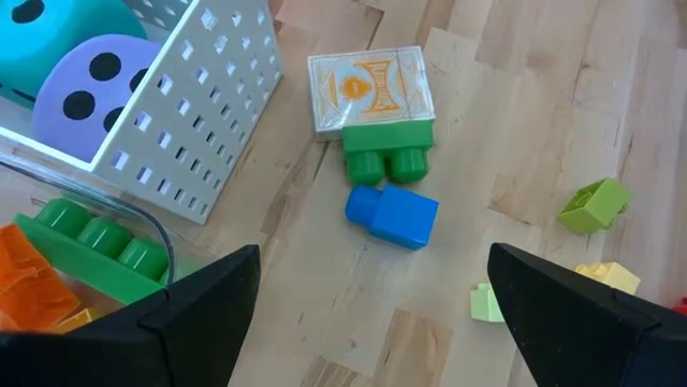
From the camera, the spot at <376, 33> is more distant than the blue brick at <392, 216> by 7 cm.
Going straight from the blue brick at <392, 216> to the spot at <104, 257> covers 18 cm.
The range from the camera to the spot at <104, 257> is 21 cm.
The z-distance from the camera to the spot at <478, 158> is 27 cm.
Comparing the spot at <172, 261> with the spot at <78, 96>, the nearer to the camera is the spot at <78, 96>.
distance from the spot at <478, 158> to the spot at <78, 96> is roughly 27 cm
